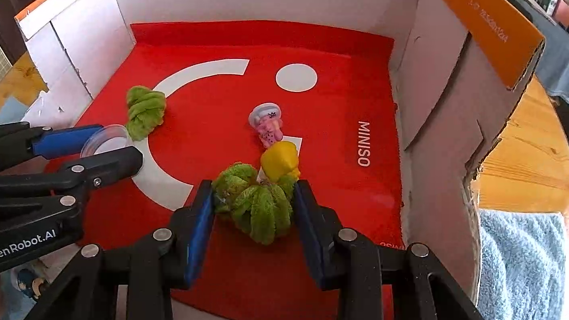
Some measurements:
**Question:** In the camera image, which way does the gripper travel when it goes straight from the green fuzzy scrunchie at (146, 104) over to the yellow toy: right or left?
**Answer:** right

**Question:** Is it wrong to say the green fuzzy scrunchie isn't to the left of the yellow toy?
**Answer:** yes

